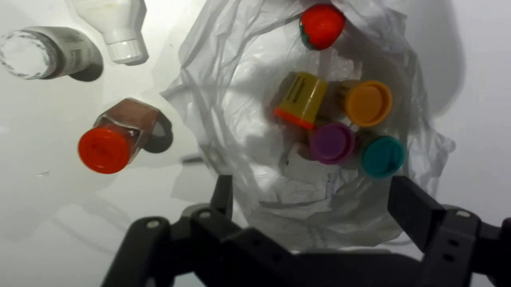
Operator: What's the physical length of the yellow tub in inches? No need to be exact. Digits only.
Robot: 2
Operator: Does the yellow tub fit in 1 inch of space side to side? True or false?
Robot: false
